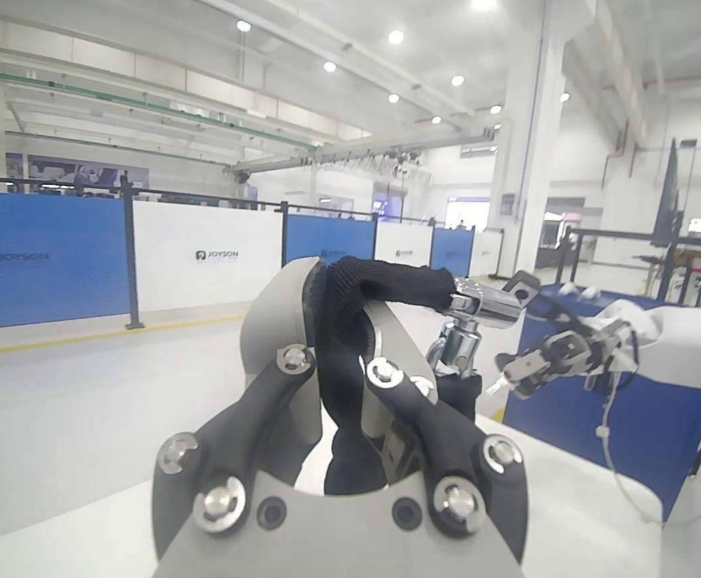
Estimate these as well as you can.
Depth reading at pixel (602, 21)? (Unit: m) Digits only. 3.98
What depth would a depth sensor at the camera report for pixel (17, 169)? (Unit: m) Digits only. 4.52
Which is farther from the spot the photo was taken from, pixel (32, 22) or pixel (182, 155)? pixel (182, 155)
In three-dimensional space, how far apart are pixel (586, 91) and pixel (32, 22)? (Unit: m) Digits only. 8.11
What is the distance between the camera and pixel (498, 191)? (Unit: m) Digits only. 5.25
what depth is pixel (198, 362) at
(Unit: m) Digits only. 2.20
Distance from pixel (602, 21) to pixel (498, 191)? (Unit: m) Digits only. 2.54
